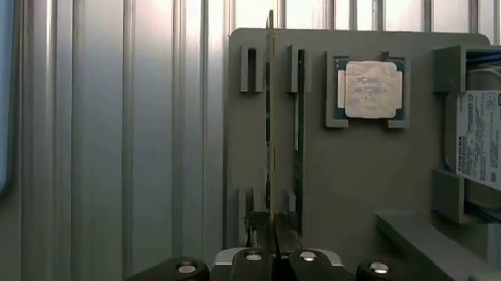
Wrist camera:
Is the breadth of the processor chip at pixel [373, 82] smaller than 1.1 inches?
no
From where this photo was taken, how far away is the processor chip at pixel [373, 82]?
The camera depth at the processor chip at pixel [373, 82] is 12.0 inches.
